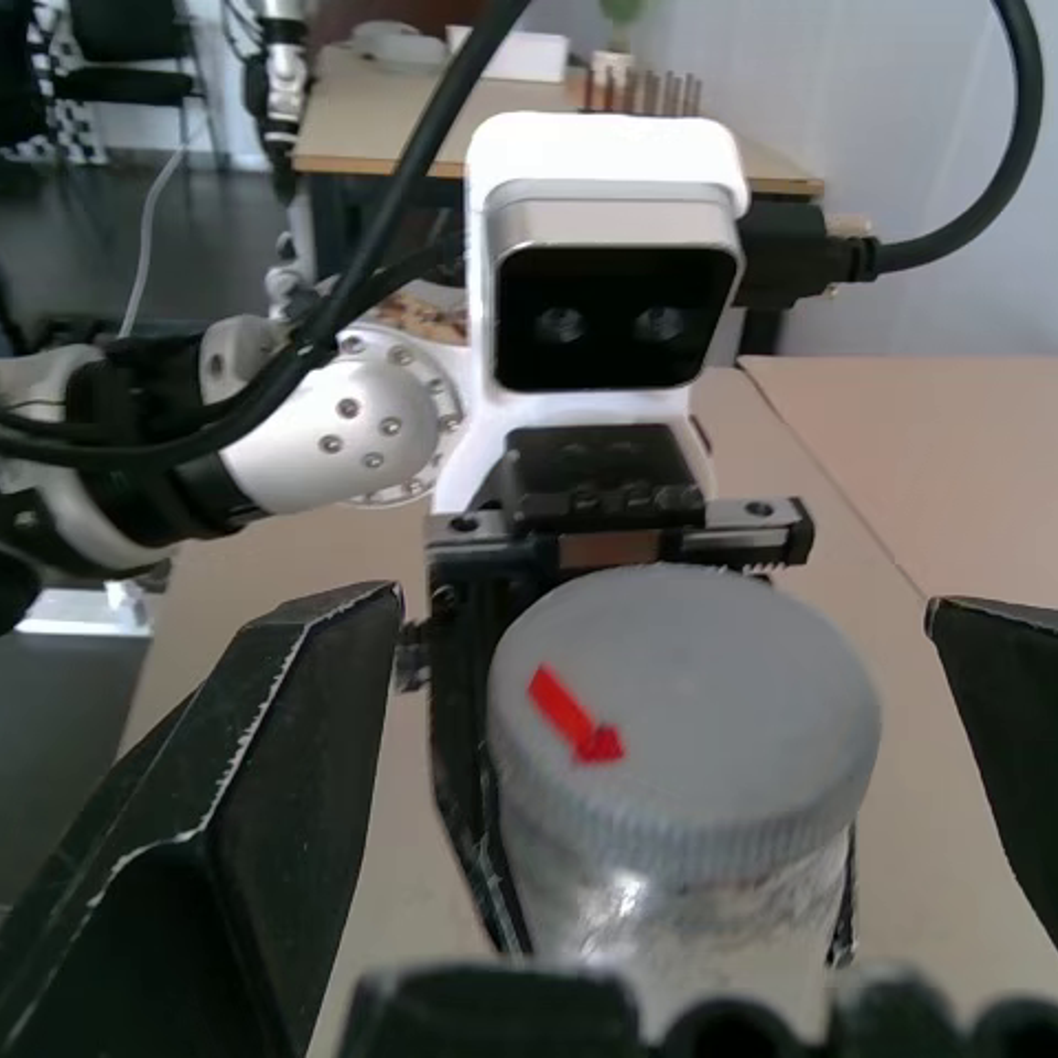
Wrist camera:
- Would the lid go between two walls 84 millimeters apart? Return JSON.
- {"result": true}
